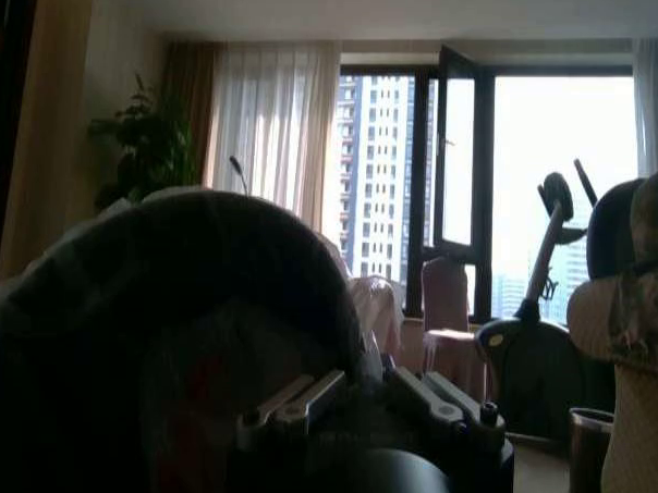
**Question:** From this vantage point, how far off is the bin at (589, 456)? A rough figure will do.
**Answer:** 54 in

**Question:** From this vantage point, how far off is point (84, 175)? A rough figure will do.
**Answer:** 106 in

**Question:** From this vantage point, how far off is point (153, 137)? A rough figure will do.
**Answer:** 106 in

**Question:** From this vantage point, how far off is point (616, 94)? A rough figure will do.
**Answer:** 125 in

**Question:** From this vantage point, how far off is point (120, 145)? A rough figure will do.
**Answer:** 118 in

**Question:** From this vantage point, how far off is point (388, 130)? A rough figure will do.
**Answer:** 136 in

